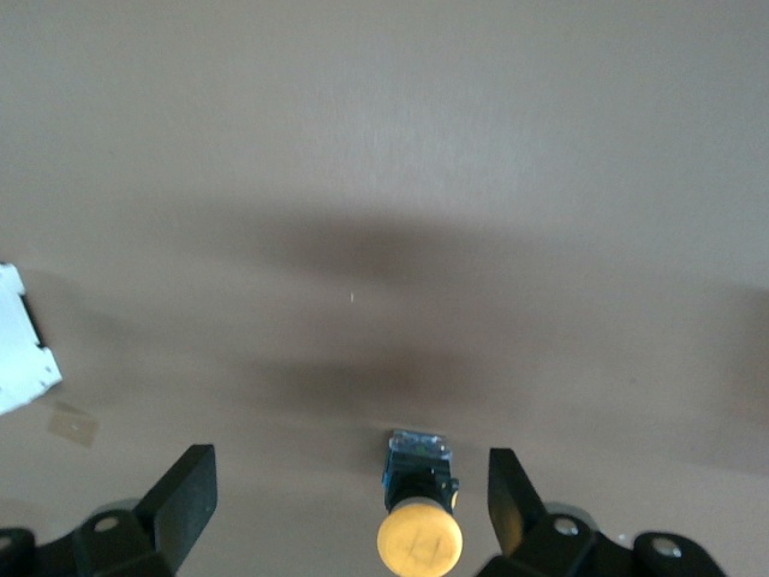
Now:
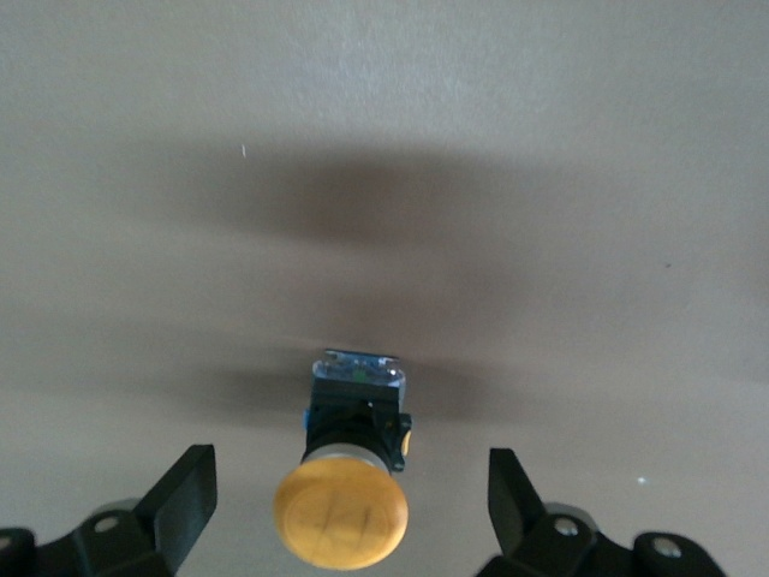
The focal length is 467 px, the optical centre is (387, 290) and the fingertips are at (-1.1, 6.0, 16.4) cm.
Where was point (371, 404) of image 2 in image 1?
[433, 471]
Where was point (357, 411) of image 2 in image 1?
[424, 476]
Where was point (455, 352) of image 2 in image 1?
[489, 434]
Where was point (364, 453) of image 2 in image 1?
[431, 502]
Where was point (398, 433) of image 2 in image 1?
[450, 491]
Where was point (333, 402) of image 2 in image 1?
[406, 468]
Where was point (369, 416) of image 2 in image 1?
[432, 479]
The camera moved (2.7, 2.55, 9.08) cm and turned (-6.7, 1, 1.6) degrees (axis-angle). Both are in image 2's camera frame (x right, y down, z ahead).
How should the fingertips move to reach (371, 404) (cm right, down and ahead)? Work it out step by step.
Same point in image 1: (433, 471)
Lens distortion: small
Corrected for the turn = (433, 471) rotated by (6.7, -1, -1.6) degrees = (427, 409)
Shift in x = 427 - 371 = 56 px
Pixels from centre = 427 - 387 = 40 px
Depth = (focal length * move right - pixels from centre * move ahead) / shift = (467 * 2.7 - 40 * 9.08) / 56 = (1260.9 - 363.2) / 56 = 897.7 / 56 = 16.0 cm
Right of the camera = (x - centre x) * depth / focal length = (371 - 387) * 16.0 / 467 = -0.5 cm
Down from the camera = (y - centre y) * depth / focal length = (404 - 290) * 16.0 / 467 = 3.9 cm
Offset = (right, down, depth) - fingertips = (-0.5, 3.9, 16.0) - (-1.1, 6.0, 16.4) = (0.6, -2.1, -0.4) cm
Between the fingers? no
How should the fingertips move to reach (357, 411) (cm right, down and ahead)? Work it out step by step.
Same point in image 1: (424, 476)
Lens distortion: small
Corrected for the turn = (424, 476) rotated by (6.7, -1, -1.6) degrees = (419, 414)
Shift in x = 419 - 357 = 62 px
Pixels from centre = 419 - 387 = 32 px
Depth = (focal length * move right - pixels from centre * move ahead) / shift = (467 * 2.7 - 32 * 9.08) / 62 = (1260.9 - 290.56) / 62 = 970.34 / 62 = 15.7 cm
Right of the camera = (x - centre x) * depth / focal length = (357 - 387) * 15.7 / 467 = -1.0 cm
Down from the camera = (y - centre y) * depth / focal length = (411 - 290) * 15.7 / 467 = 4.1 cm
Offset = (right, down, depth) - fingertips = (-1.0, 4.1, 15.7) - (-1.1, 6.0, 16.4) = (0.1, -1.9, -0.7) cm
Between the fingers? no
